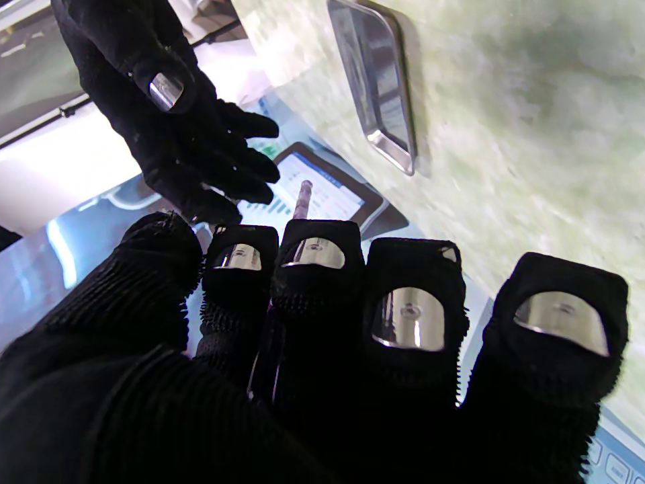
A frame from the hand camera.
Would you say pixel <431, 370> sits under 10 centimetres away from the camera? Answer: Yes
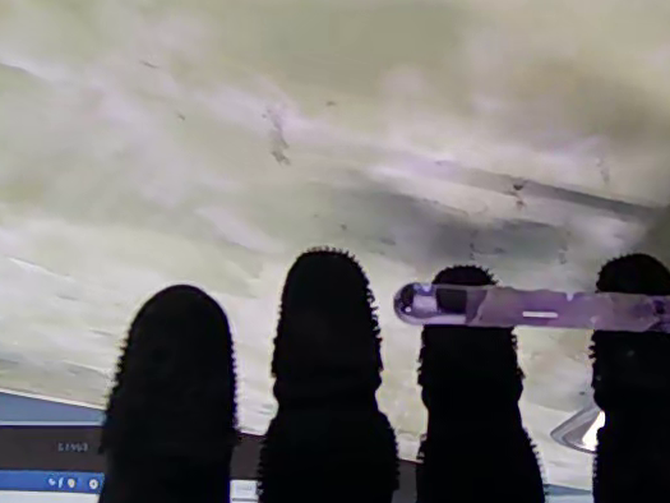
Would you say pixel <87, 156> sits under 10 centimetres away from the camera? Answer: No
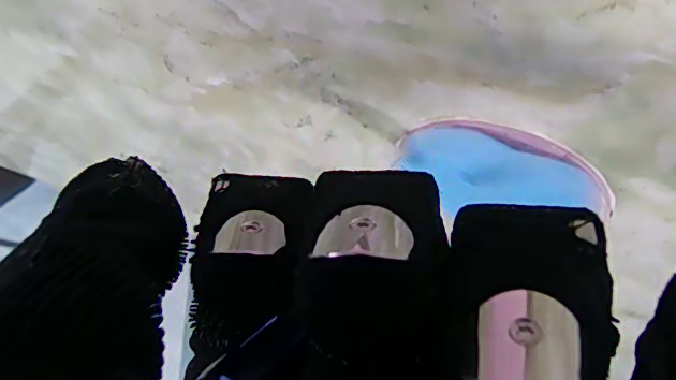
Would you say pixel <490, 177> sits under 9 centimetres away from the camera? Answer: No
